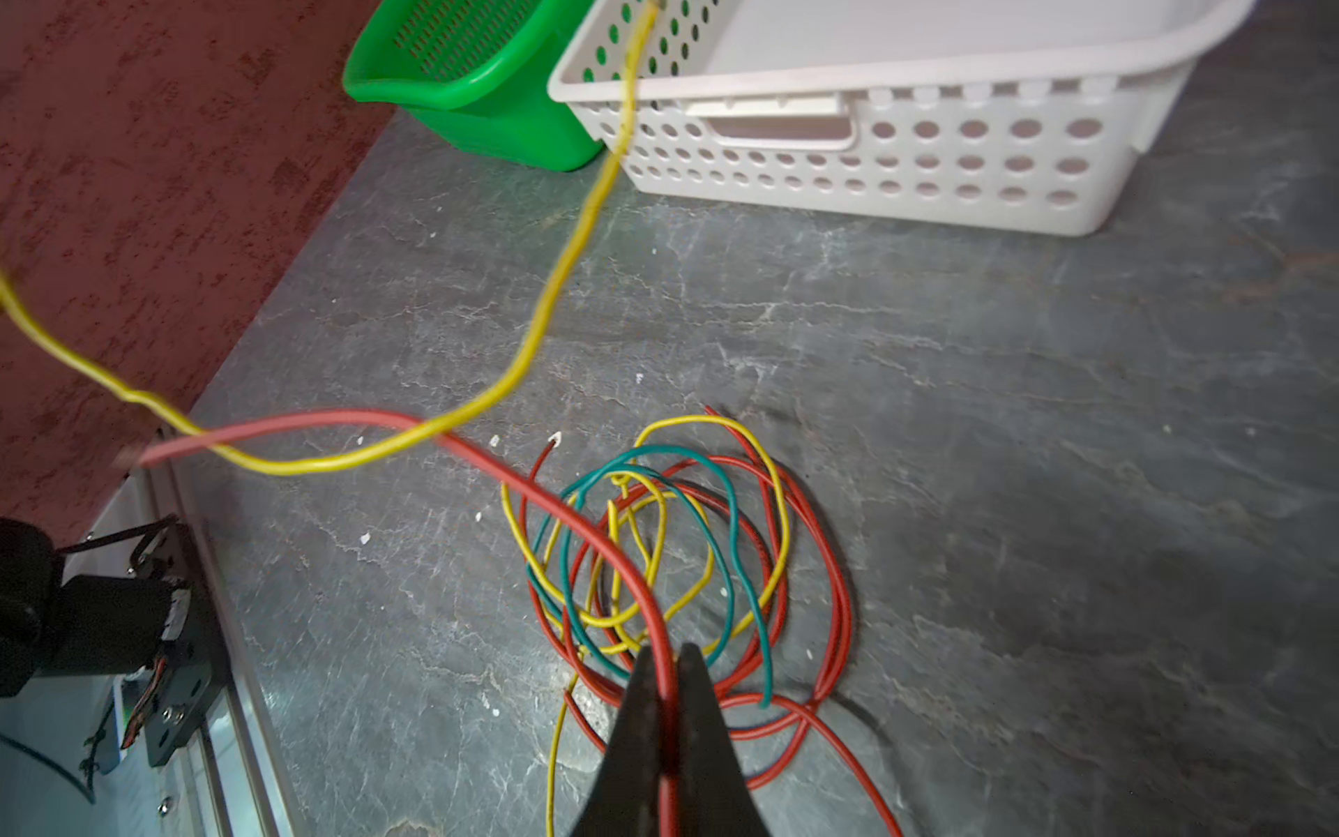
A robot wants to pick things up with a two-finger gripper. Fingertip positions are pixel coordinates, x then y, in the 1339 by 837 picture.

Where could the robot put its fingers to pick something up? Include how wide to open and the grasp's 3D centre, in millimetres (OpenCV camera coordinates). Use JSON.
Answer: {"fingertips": [[538, 299], [576, 319]], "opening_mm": 43, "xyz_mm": [-68, -61, 306]}

